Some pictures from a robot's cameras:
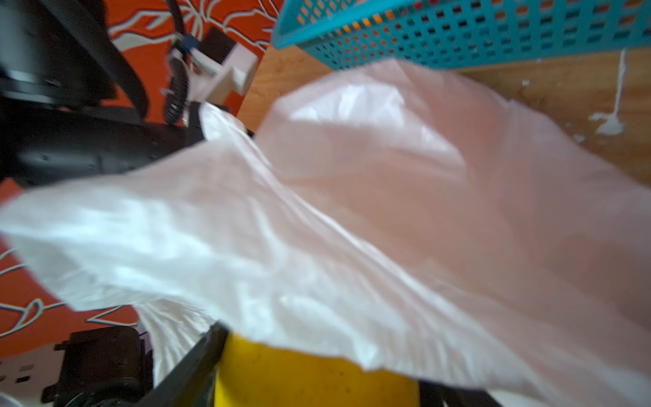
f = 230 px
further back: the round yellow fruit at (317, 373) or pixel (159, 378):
Pixel (159, 378)
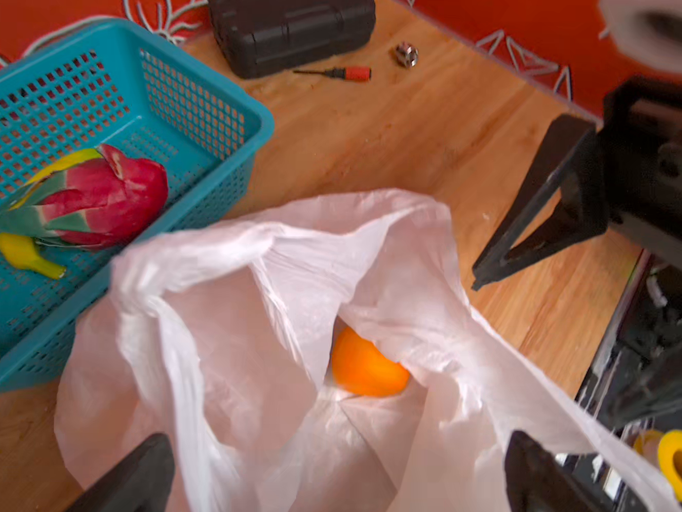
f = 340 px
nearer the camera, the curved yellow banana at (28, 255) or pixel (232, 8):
The curved yellow banana at (28, 255)
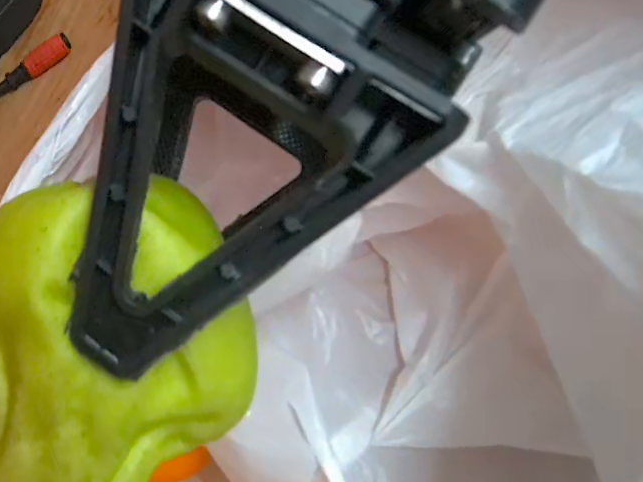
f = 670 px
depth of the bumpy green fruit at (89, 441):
0.133 metres
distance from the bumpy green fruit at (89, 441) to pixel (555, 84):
0.154 metres
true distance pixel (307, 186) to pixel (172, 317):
0.034 metres
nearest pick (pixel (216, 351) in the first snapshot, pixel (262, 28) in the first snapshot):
Pixel (216, 351) in the first snapshot
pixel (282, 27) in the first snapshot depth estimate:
0.251 metres
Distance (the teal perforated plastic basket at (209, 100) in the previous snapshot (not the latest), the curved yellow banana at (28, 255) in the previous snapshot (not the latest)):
0.238 metres
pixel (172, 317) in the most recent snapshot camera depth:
0.126 metres
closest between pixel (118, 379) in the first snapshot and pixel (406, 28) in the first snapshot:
Pixel (406, 28) in the first snapshot
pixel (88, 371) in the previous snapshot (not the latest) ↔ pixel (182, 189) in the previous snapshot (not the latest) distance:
0.241 metres
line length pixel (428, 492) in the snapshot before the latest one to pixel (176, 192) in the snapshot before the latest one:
0.398 metres
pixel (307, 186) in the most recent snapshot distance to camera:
0.123 metres
